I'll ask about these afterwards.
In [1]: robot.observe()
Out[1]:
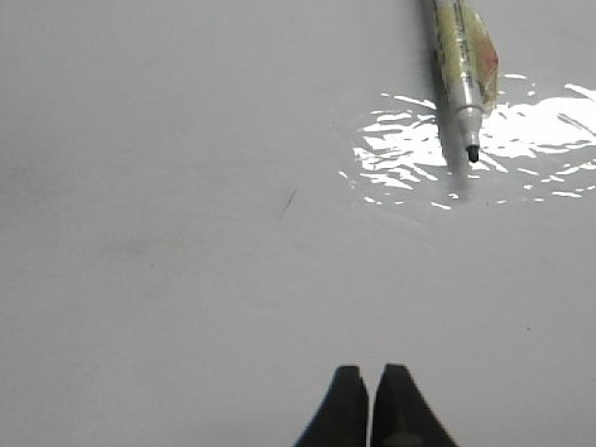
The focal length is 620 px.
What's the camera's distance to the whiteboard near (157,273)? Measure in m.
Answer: 0.274
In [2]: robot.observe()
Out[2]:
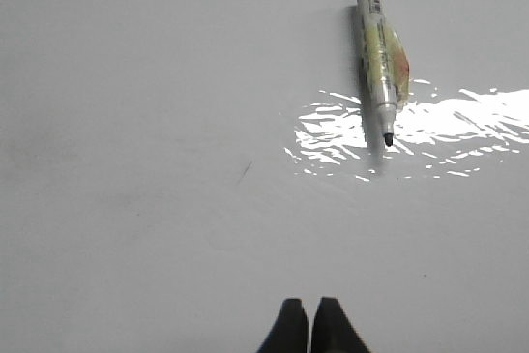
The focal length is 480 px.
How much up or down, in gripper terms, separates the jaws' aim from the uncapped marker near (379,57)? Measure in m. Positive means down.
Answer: -0.050
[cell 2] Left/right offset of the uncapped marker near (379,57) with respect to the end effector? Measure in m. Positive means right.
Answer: 0.045
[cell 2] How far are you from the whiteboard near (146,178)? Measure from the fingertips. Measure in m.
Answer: 0.197
